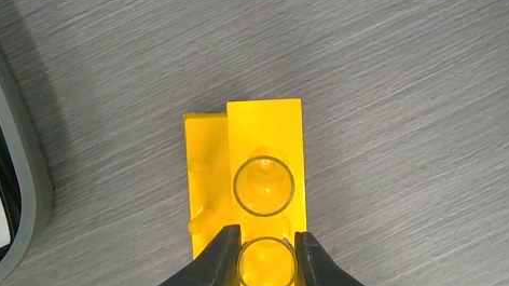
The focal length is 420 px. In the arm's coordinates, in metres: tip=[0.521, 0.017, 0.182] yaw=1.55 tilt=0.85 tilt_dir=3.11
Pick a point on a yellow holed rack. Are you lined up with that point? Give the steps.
Yellow holed rack: at (245, 153)
Going straight down, the gripper lands at: (267, 224)
Error right in the picture ≈ -0.012 m
Error up in the picture ≈ 0.036 m
Picture right, in the arm's axes = (cos(yaw), sin(yaw)) = (cos(1.55), sin(1.55)) = (0.021, 1.000)
Picture up, in the arm's axes = (-sin(yaw), cos(yaw)) = (-1.000, 0.021)
Move = error right * picture right + error up * picture up = -0.012 * (0.021, 1.000) + 0.036 * (-1.000, 0.021) = (-0.036, -0.011) m
Goal = tip + move = (0.521, 0.017) + (-0.036, -0.011) = (0.485, 0.006) m
Distance to move = sqrt((-0.036)^2 + (-0.011)^2) = 0.038 m
Lined up (within 0.02 m)? 0.038 >= 0.02, so no
